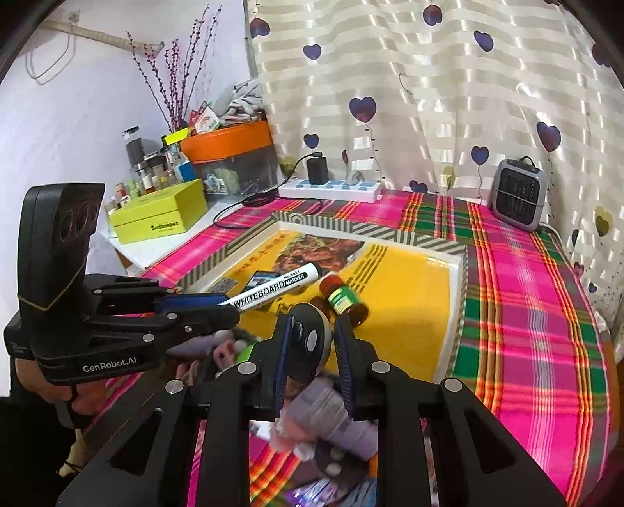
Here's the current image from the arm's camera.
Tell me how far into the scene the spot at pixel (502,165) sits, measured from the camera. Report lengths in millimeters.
about 335 millimeters
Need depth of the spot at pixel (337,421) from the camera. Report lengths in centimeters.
about 13.2 centimeters
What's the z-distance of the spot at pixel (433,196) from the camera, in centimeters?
about 51.1 centimeters
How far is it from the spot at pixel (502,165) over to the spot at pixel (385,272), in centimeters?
about 35.5 centimeters
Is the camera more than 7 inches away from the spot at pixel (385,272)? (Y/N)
Y
